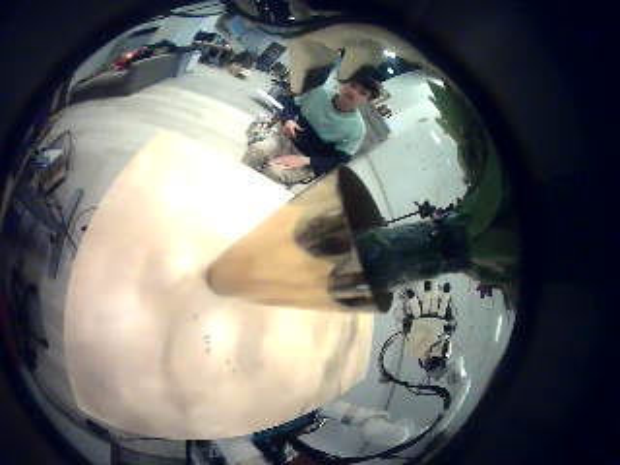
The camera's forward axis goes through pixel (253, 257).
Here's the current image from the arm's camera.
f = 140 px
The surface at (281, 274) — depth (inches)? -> 3.7 in
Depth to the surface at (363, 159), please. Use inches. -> 57.0 in
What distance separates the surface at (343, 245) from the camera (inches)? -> 2.0 in
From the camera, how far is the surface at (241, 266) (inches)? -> 5.7 in
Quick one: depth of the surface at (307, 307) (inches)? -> 3.9 in
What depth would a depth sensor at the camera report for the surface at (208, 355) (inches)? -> 9.5 in
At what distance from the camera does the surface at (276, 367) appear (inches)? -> 12.1 in
